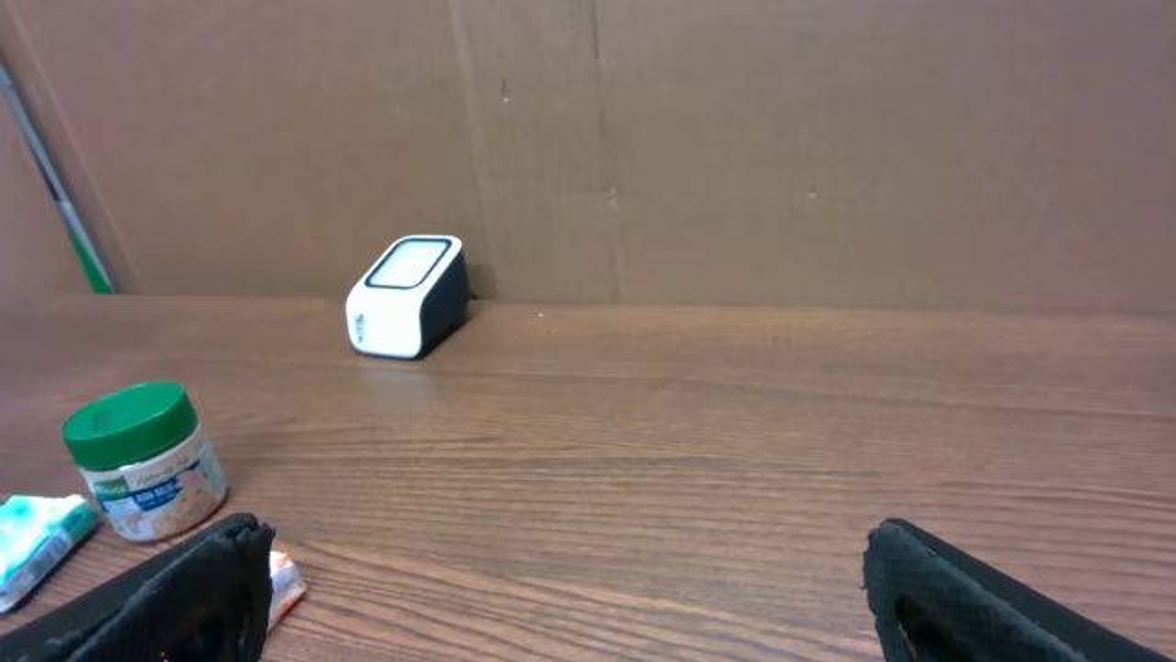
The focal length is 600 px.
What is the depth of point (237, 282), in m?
0.85
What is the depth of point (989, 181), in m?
0.50
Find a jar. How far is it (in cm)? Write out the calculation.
Location: (136, 440)
Edge pixels: (113, 394), (182, 530)
Size in the image = sqrt((182 - 113)^2 + (530 - 394)^2) = 153 px
Real size ≈ 9.8 cm
Distance = focal length * real size / size in the image = 600 * 9.8 / 153 = 38.4 cm
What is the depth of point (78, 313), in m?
0.82
